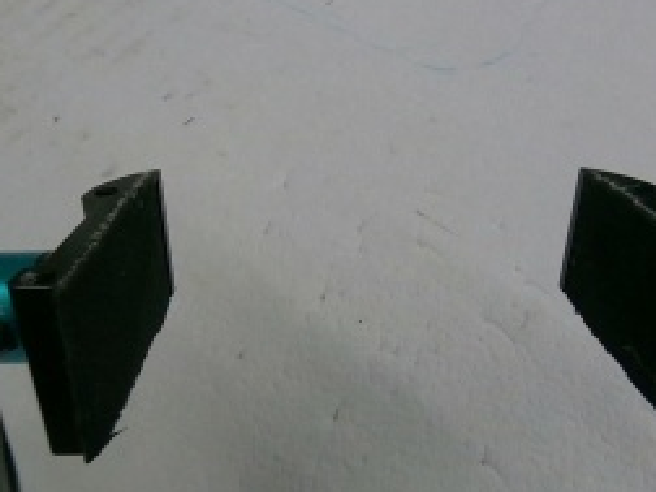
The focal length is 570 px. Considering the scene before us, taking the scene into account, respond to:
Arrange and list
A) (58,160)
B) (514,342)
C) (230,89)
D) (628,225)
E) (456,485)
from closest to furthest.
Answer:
(628,225) < (456,485) < (514,342) < (58,160) < (230,89)

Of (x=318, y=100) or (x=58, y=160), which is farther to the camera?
(x=318, y=100)

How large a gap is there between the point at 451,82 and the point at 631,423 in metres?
0.13

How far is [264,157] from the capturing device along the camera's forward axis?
0.608ft

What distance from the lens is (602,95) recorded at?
21.6cm

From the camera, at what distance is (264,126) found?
0.19m

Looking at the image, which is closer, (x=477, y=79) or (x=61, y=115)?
(x=61, y=115)

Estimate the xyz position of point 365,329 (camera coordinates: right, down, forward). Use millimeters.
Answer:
(10, 23, 156)

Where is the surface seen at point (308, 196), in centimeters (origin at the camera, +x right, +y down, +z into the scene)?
(-0.6, -1.6, 17.8)

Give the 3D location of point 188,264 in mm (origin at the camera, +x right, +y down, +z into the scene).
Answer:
(-40, 5, 161)

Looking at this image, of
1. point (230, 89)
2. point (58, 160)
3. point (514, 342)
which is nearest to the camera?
point (514, 342)

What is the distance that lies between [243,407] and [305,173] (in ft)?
0.26

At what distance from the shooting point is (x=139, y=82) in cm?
20.0

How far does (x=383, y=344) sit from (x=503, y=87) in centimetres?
11.8

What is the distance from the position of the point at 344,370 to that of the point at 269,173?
6.9cm

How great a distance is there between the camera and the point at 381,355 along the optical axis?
5.98 inches

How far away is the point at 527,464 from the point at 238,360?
7.6 centimetres

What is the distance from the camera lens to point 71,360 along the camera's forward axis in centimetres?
7.4

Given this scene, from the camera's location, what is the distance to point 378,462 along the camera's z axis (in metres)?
0.14

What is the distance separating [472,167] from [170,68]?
0.11 m

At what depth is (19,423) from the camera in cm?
13.4

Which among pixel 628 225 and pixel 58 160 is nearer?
pixel 628 225

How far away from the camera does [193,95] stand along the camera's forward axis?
0.652 ft
